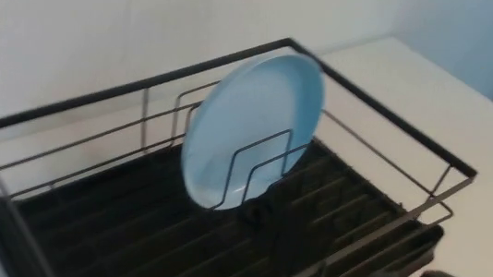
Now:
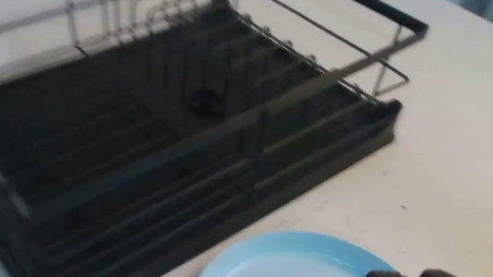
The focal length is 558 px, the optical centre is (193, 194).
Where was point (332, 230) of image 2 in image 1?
out of view
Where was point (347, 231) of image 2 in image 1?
out of view
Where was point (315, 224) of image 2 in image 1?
out of view
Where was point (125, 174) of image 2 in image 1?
out of view
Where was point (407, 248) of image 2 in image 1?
out of view
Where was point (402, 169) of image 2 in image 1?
out of view
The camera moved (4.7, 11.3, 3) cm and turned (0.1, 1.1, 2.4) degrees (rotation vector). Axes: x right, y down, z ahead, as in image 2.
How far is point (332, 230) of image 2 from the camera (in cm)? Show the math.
Match in image 1: out of view, so can't triangulate
Estimated depth ≈ 49.0 cm
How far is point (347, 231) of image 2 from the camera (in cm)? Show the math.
Match in image 1: out of view, so can't triangulate
Estimated depth ≈ 48.9 cm
